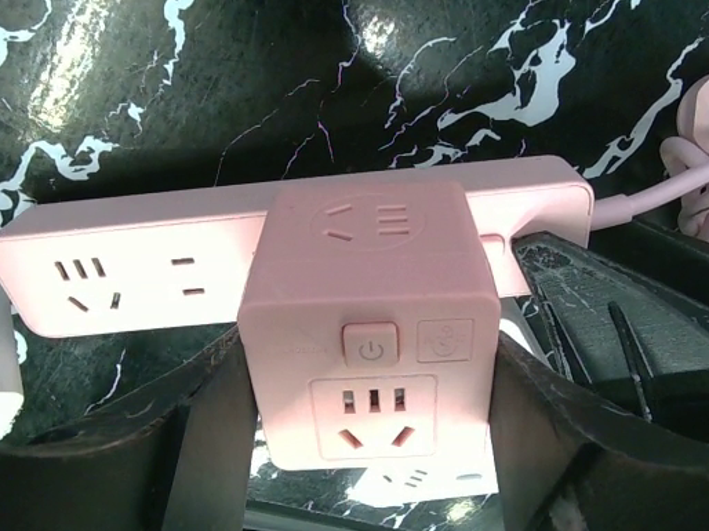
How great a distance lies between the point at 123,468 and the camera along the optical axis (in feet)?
0.214

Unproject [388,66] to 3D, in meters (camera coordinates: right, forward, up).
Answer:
(0.012, 0.192, 0.071)

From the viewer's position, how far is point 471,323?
11.9 cm

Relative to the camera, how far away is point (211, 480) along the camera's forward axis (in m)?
0.100

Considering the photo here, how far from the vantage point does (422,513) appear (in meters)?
0.390

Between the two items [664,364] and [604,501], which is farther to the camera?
[664,364]

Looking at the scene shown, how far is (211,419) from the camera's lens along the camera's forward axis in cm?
10.0

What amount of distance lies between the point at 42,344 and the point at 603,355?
0.768 ft

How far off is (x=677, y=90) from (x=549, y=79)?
59 mm

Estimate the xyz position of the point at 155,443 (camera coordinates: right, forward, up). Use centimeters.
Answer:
(-2.7, 7.5, -2.4)

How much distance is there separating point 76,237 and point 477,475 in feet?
0.760

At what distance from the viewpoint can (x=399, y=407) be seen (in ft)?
0.433

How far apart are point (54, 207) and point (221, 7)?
0.089 meters

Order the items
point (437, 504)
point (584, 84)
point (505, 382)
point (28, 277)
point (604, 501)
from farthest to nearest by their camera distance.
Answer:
1. point (437, 504)
2. point (584, 84)
3. point (28, 277)
4. point (505, 382)
5. point (604, 501)

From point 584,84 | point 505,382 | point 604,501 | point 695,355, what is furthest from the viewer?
point 584,84

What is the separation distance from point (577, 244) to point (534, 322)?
0.086 m

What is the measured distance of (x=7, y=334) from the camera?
20.2 centimetres

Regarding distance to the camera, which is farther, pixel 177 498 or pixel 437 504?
pixel 437 504

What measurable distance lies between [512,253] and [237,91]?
11.1 cm

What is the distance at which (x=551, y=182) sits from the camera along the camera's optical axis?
0.169 metres

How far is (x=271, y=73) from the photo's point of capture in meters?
0.188

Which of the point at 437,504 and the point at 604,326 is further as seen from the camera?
the point at 437,504

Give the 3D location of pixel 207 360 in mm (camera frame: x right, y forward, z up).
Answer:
(-30, 111, -19)
